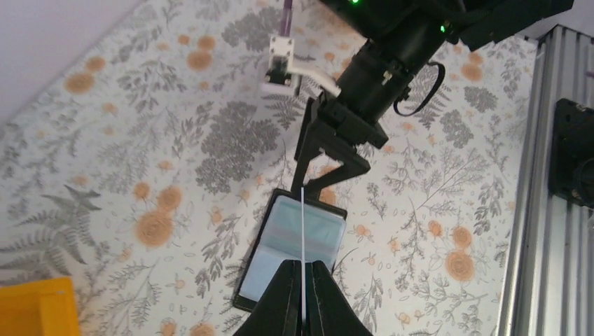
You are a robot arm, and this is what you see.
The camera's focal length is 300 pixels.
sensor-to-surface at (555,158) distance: 0.48 meters
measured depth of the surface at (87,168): 0.40 meters
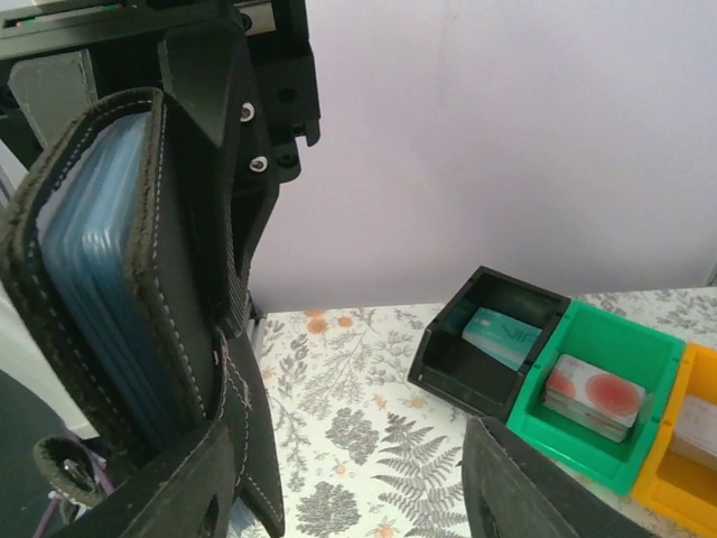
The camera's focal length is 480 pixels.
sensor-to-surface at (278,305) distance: 0.76 meters
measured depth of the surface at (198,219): 0.11 meters
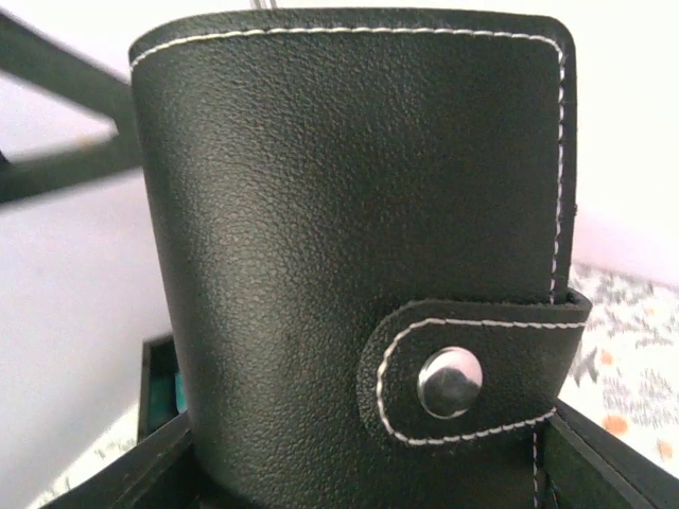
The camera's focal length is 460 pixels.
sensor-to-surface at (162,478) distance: 0.07 meters
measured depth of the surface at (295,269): 0.06 meters
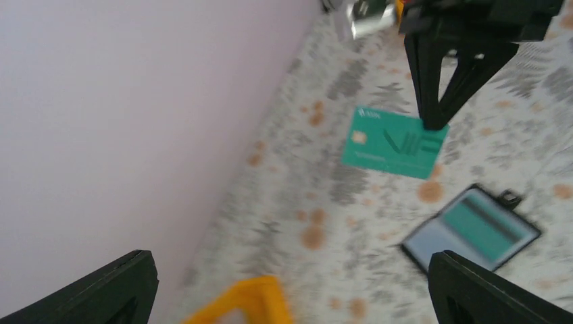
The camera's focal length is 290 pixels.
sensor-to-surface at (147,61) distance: 0.52 meters
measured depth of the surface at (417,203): 0.48 meters
